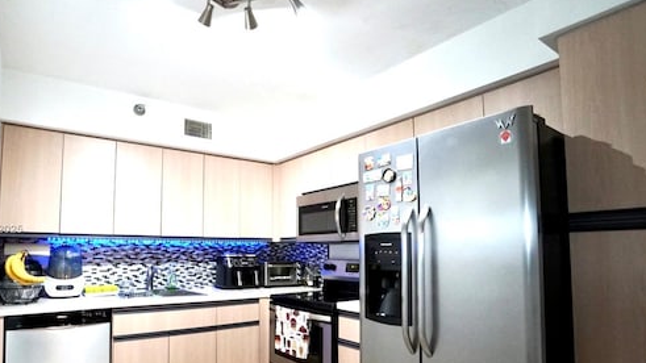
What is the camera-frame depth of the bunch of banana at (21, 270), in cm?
256.8
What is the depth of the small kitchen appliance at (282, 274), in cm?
377.0
